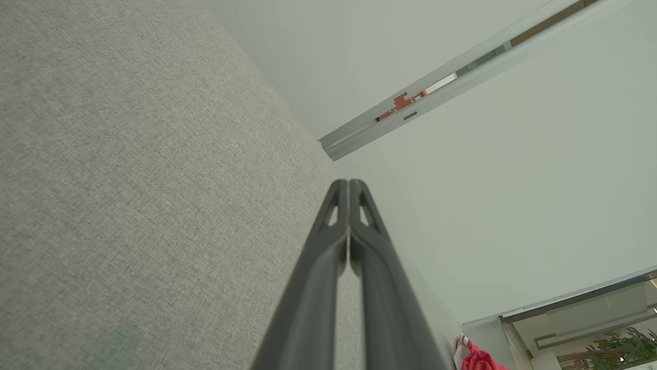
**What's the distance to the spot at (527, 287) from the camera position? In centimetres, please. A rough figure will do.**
101cm

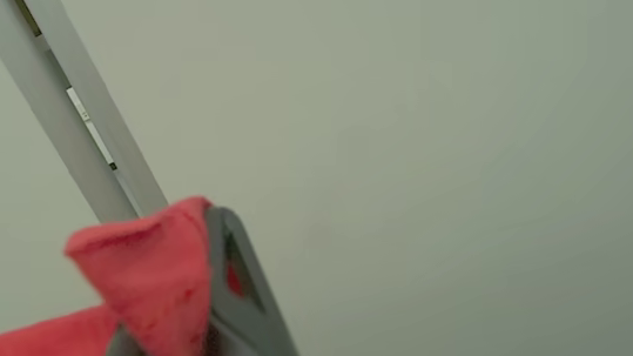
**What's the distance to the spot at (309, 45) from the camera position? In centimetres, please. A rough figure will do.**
55cm

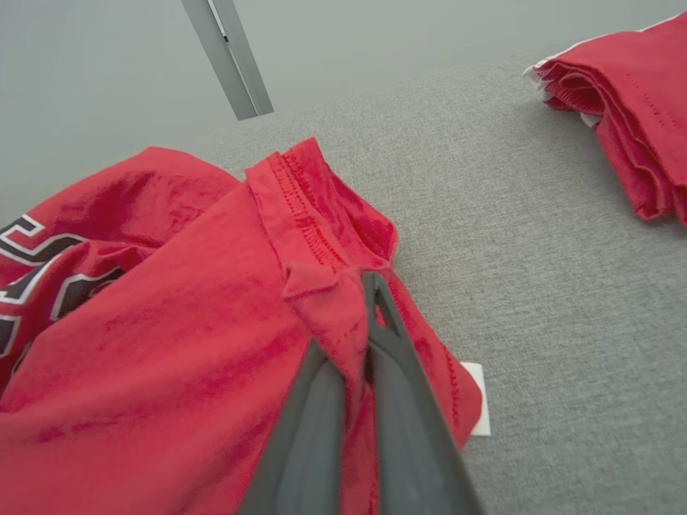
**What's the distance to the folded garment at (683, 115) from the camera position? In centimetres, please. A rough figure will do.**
15cm

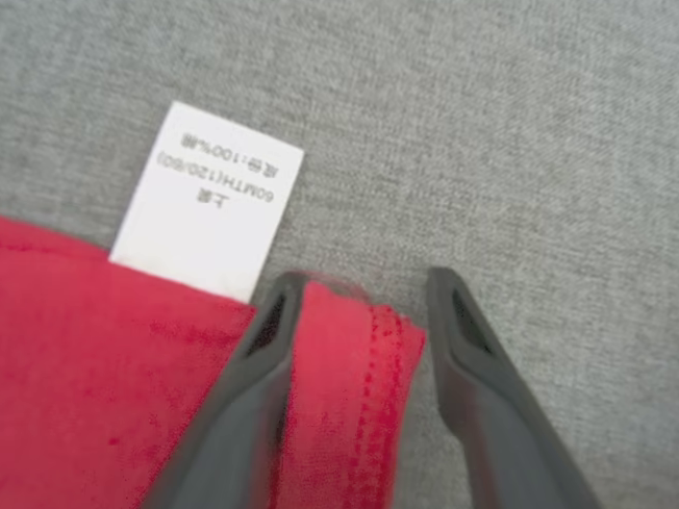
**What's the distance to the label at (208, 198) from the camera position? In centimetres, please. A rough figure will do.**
10cm

